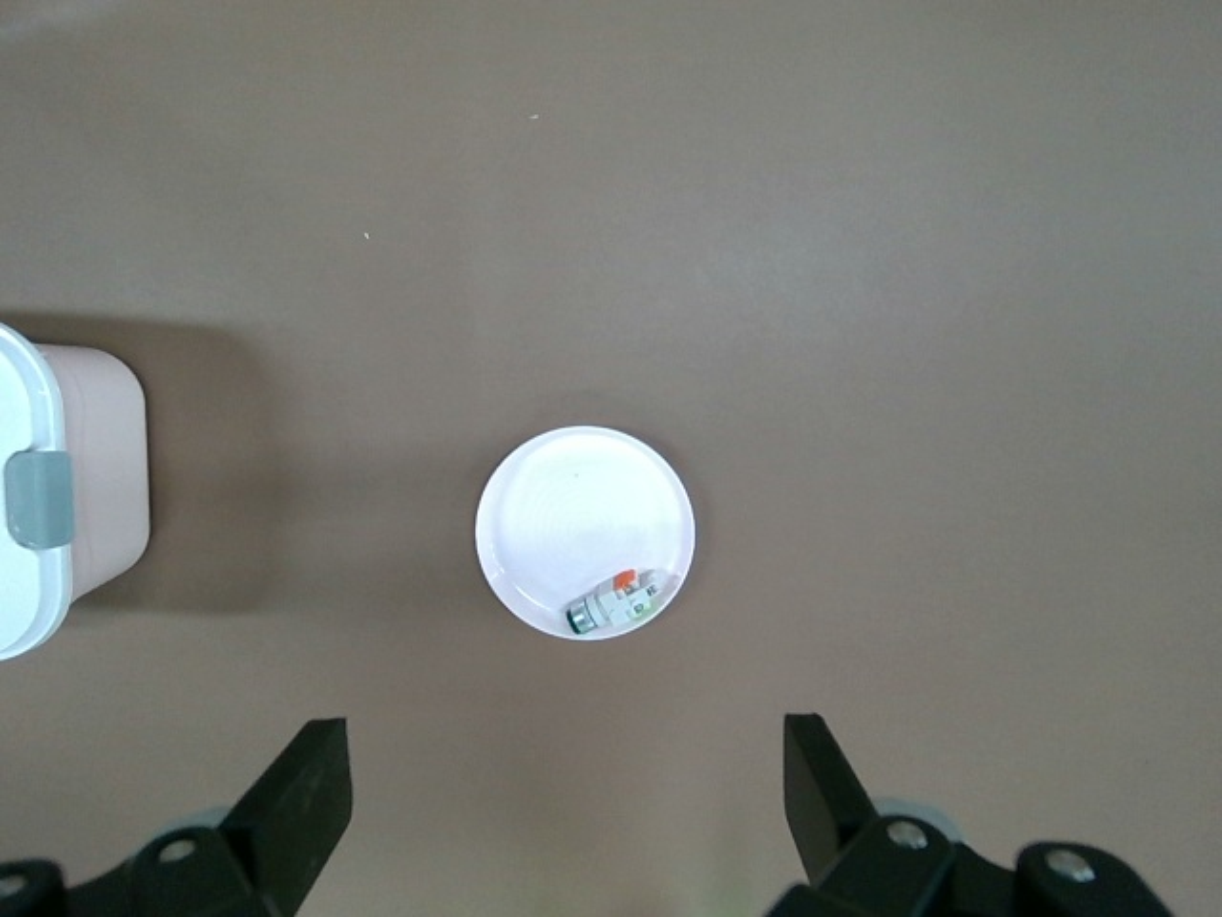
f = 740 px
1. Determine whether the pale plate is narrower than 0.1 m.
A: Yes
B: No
B
